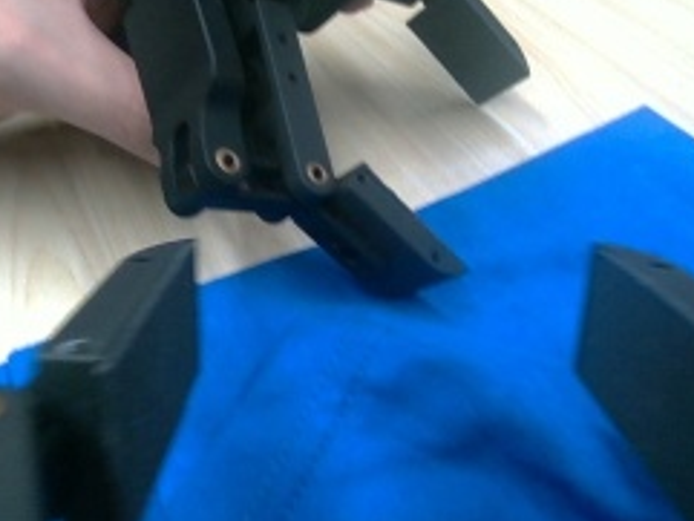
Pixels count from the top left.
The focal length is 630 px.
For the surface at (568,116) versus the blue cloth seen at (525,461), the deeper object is the surface at (568,116).
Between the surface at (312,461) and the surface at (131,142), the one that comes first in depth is the surface at (312,461).
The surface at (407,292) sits 160 millimetres from the camera.
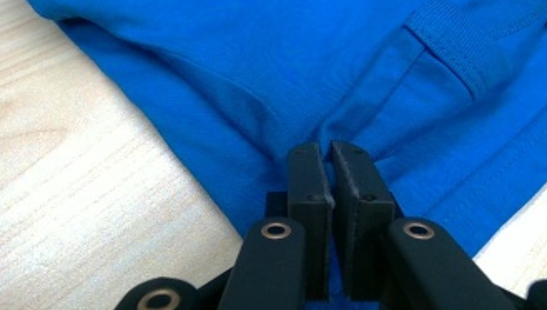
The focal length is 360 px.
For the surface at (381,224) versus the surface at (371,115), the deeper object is the surface at (371,115).
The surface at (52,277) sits 105 millimetres from the camera.
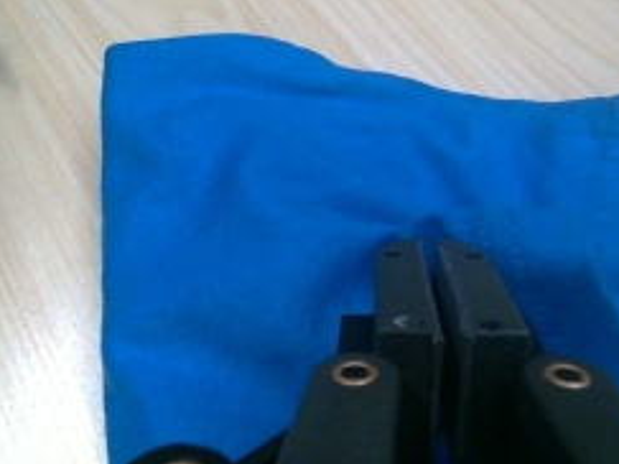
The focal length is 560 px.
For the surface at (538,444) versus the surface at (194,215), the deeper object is the surface at (194,215).
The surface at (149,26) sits 212 millimetres from the camera.
